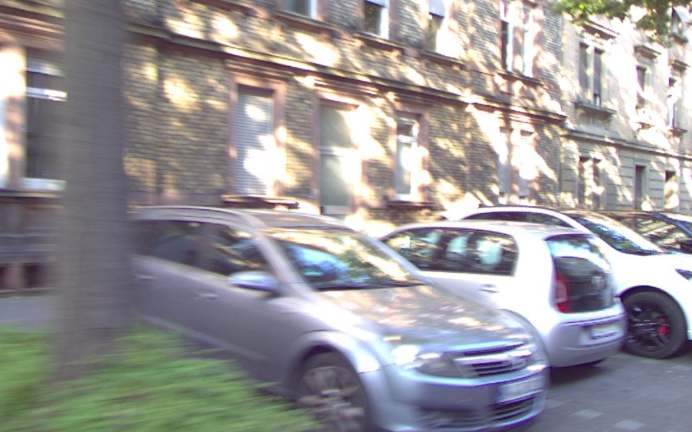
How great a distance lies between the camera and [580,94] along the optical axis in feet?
70.6

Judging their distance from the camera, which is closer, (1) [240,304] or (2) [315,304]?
(2) [315,304]

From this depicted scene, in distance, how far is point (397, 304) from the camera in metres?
4.37

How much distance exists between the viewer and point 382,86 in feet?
49.5

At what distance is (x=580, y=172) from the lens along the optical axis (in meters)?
21.5

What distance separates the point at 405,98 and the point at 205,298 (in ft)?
37.1

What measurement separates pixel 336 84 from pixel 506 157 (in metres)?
6.73

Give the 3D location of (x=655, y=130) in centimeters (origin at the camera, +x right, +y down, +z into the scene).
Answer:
(1136, -302, 2589)

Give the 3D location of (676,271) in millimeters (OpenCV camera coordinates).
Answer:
(3581, 588, 7636)

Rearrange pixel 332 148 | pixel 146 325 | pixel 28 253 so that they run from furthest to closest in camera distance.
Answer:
pixel 332 148, pixel 28 253, pixel 146 325

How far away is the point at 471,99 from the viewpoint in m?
17.3

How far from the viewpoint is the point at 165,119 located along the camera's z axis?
11.2m

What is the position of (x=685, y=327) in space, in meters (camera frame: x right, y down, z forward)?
(3.65, 1.17, 7.59)

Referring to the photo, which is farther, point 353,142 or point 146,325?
point 353,142

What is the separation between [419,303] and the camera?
443 centimetres

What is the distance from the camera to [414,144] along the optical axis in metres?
16.3

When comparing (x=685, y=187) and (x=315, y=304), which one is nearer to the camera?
(x=315, y=304)

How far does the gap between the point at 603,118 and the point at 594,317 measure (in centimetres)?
1809

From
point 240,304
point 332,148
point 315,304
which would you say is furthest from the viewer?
point 332,148

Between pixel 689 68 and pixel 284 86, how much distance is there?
2136 centimetres

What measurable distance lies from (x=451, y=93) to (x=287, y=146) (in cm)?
536

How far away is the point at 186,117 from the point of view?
1148cm

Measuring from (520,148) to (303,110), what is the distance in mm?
7900
